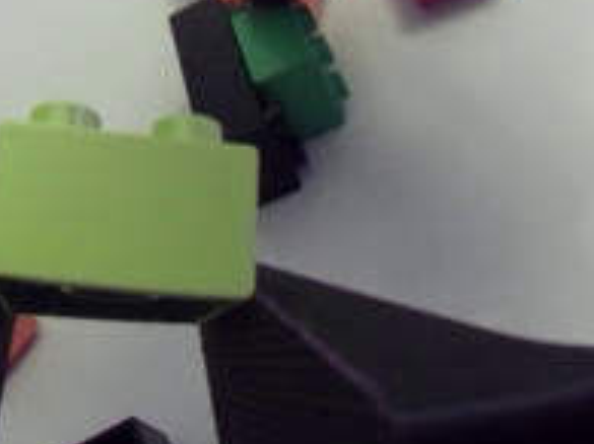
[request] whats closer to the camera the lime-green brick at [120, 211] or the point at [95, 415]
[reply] The lime-green brick at [120, 211]
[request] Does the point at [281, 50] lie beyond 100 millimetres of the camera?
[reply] Yes
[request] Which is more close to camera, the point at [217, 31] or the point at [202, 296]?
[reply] The point at [202, 296]
